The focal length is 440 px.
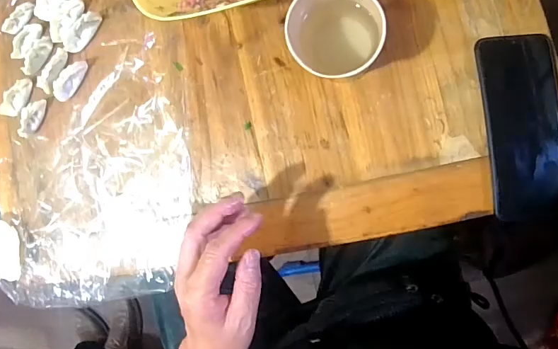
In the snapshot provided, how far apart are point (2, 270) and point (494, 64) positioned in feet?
2.038

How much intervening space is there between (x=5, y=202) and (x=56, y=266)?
0.119 m

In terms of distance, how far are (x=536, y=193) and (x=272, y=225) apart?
251mm

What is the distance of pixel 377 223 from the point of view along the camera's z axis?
39.0cm

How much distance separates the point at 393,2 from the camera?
37.5 cm

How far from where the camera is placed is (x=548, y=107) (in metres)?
0.338

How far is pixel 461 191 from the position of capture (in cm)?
36.9

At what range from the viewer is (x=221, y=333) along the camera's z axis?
0.326 m

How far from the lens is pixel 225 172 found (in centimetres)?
42.1

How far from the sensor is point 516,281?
92.4 centimetres

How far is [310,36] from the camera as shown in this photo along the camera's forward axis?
0.372 m

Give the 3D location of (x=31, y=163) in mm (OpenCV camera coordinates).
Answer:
(-304, -14, 476)

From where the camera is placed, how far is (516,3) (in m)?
0.342

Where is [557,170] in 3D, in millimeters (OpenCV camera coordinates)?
(255, -5, 339)

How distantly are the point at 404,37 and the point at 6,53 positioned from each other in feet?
1.628

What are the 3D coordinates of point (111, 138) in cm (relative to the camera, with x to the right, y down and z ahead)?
(-17.8, -3.9, 44.0)
